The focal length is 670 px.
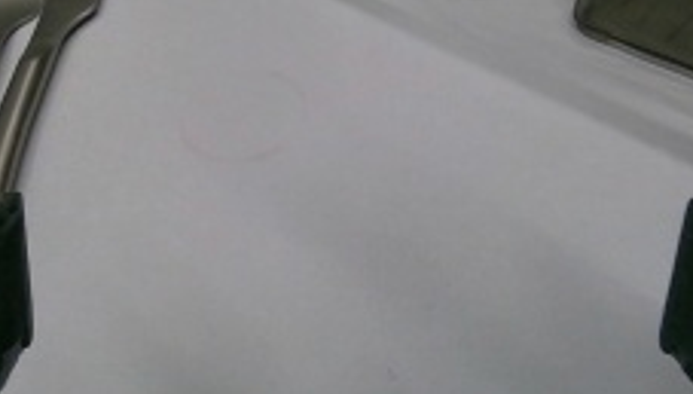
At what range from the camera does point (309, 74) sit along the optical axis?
0.210m

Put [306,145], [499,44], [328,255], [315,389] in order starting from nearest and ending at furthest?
[315,389] → [328,255] → [306,145] → [499,44]

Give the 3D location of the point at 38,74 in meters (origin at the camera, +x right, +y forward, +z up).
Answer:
(-0.105, 0.215, 0.042)

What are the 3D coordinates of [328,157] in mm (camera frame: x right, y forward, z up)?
(-6, 188, 11)

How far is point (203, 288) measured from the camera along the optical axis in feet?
0.536

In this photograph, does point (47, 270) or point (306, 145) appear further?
point (306, 145)

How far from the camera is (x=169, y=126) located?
0.658 ft

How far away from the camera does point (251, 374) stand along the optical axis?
5.85 inches

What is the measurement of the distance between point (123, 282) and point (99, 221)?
0.075 ft

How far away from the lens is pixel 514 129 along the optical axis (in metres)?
0.189

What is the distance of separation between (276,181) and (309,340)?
0.049 metres

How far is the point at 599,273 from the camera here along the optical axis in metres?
0.159

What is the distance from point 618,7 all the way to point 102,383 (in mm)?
175

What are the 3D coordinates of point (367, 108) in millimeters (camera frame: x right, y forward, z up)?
(6, 199, 26)

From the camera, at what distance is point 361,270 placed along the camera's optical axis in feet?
0.537

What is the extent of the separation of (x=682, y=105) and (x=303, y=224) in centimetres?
10.8

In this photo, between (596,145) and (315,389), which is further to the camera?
(596,145)

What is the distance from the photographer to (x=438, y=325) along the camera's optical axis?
153 millimetres

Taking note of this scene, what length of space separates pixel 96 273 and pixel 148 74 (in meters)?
0.078

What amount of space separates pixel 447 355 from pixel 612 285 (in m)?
0.041

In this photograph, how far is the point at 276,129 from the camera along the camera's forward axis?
0.196 meters

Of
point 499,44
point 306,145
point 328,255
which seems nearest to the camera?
point 328,255

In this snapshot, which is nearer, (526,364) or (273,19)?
(526,364)
